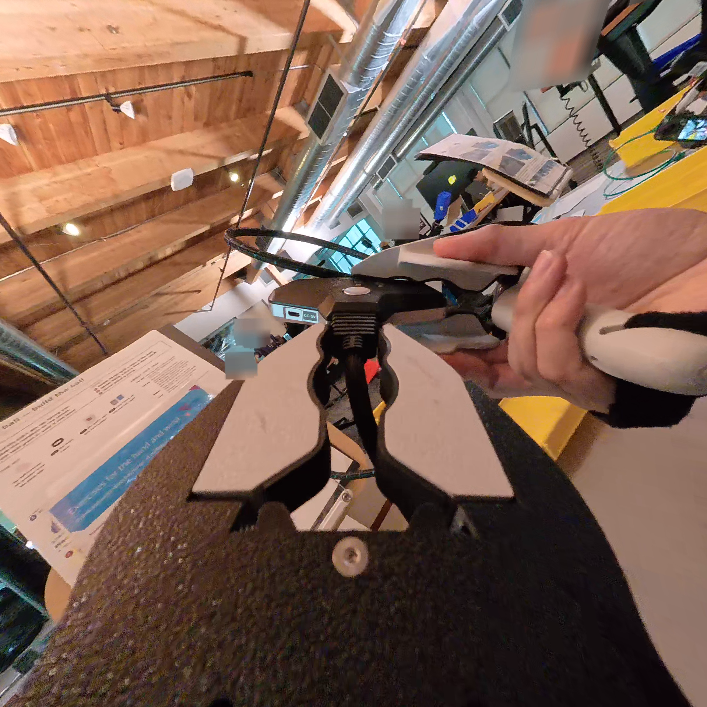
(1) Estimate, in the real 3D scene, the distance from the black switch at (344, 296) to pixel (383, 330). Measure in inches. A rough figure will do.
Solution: 2
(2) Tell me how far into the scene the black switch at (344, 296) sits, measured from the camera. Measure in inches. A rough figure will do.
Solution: 6
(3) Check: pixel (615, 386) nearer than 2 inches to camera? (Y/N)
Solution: N
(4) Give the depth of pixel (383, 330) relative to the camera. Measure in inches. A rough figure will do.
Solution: 5
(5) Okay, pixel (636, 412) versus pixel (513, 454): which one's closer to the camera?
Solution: pixel (513, 454)
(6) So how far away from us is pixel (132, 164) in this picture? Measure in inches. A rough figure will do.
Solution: 114
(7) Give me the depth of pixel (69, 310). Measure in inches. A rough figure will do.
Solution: 170
